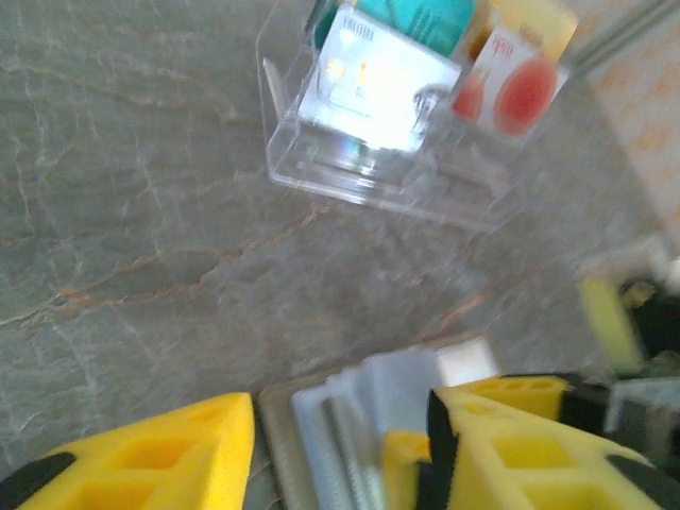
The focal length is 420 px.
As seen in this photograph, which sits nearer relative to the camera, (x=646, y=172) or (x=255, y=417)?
(x=255, y=417)

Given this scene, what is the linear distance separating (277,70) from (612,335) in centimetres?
21.8

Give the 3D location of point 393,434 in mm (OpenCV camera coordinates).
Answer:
(24, 74, 173)

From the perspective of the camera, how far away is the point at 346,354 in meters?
0.203

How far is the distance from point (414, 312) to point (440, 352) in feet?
0.088

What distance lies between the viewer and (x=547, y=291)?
343 mm

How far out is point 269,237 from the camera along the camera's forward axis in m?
0.205

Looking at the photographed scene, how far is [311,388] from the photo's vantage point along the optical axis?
0.185 metres

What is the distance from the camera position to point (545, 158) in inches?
18.15

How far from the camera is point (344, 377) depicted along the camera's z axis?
0.191 meters

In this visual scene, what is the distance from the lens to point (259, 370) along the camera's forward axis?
175 millimetres

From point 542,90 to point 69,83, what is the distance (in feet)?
0.932

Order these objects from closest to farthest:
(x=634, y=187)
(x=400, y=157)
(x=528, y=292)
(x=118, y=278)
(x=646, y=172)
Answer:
(x=118, y=278) < (x=400, y=157) < (x=528, y=292) < (x=634, y=187) < (x=646, y=172)

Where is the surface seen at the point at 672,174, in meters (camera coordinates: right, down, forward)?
(0.552, -0.133, 0.678)

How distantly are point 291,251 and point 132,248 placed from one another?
0.074m

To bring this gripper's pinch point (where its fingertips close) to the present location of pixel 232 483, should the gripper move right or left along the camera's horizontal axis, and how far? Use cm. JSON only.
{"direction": "left", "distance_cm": 2.0}

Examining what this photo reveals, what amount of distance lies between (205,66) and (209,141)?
2.00 inches

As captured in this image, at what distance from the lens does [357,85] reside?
8.60 inches

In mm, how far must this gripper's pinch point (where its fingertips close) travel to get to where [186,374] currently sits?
86

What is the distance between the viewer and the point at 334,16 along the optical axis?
0.197 meters

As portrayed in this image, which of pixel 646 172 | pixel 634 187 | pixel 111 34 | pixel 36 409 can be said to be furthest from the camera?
pixel 646 172

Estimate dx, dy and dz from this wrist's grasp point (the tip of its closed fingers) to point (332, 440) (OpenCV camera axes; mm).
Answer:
(-2, 45, 87)

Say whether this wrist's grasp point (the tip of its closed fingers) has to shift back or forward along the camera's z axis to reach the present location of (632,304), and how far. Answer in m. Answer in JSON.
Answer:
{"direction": "forward", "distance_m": 0.024}

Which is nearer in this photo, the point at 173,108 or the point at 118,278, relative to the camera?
the point at 118,278

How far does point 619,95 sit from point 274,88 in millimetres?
788

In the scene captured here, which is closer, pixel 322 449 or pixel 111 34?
pixel 322 449

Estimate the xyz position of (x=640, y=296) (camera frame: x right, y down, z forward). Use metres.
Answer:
(0.086, 0.011, 0.116)
